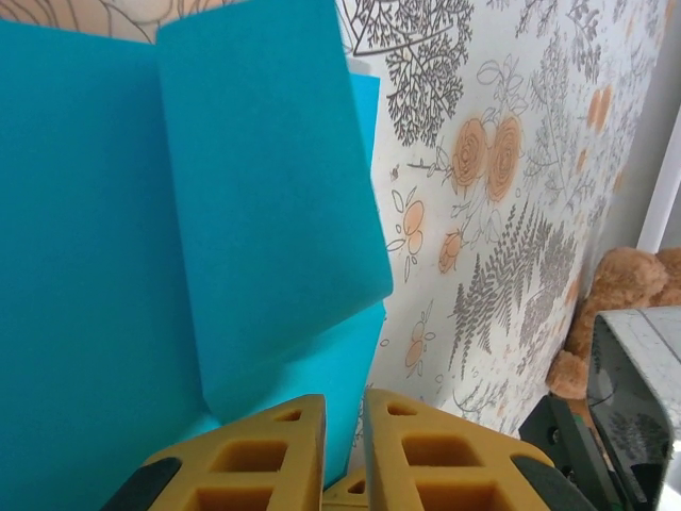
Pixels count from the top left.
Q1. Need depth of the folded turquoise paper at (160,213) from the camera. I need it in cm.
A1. about 6.5 cm

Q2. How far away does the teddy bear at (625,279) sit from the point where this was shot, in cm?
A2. about 43.6 cm

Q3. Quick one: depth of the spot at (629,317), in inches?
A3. about 4.3 in

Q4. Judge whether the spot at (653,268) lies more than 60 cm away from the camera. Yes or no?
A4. no

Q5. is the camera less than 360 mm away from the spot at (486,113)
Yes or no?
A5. yes

